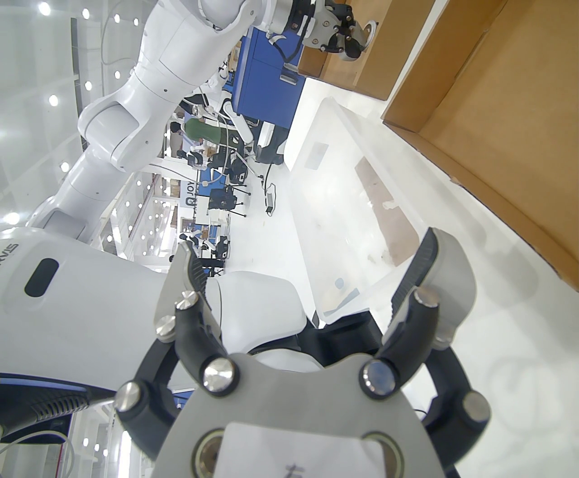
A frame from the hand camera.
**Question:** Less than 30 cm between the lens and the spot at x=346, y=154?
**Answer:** Nope

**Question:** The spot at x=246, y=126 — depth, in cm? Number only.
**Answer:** 228.8

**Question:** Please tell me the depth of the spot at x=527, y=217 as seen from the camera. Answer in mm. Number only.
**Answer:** 187

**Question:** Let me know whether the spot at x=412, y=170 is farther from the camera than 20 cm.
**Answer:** Yep

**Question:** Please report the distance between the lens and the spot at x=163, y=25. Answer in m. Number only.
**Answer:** 0.269

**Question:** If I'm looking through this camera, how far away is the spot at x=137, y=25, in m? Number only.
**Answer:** 4.530

